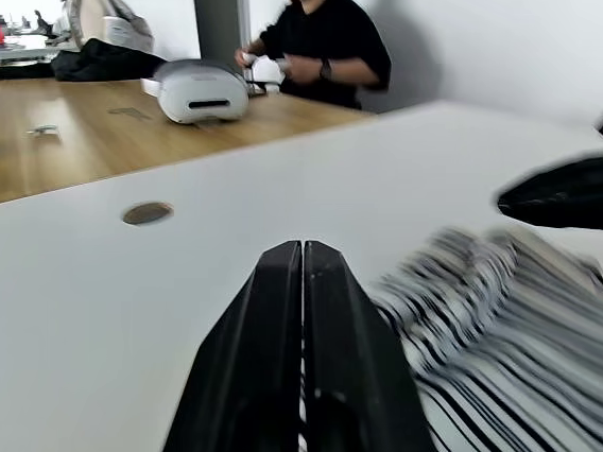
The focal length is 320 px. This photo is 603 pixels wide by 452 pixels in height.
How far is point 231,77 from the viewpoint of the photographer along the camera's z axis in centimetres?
63.6

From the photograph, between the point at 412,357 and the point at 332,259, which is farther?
the point at 412,357

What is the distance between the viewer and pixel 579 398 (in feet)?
0.54

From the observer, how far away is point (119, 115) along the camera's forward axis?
73.1 cm

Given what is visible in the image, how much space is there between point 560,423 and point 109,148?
2.055ft

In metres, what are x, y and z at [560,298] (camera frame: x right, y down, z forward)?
(0.188, 0.053, 0.226)

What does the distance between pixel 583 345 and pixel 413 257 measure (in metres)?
0.12

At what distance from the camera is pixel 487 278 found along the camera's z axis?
0.23 metres

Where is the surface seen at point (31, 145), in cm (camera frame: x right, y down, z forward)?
(-44.1, -13.1, 54.4)

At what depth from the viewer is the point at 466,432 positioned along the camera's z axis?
15.2 cm

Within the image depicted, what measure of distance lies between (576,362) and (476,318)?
0.06 metres

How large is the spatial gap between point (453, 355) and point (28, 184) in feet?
1.69

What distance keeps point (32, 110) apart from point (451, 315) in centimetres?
95.2

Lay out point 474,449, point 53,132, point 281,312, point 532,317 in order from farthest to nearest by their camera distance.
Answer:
1. point 53,132
2. point 532,317
3. point 474,449
4. point 281,312

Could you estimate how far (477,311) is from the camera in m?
0.21

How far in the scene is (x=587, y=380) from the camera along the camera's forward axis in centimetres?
17.3

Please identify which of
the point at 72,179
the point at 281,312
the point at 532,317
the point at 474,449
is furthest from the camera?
the point at 72,179

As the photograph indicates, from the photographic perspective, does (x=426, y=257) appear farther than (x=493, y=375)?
Yes

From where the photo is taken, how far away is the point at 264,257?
7.8cm

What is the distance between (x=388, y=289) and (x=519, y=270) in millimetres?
113

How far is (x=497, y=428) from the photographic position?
0.502 ft

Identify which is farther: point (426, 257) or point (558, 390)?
point (426, 257)

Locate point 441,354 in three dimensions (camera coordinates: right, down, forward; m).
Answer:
(0.084, 0.077, 0.188)
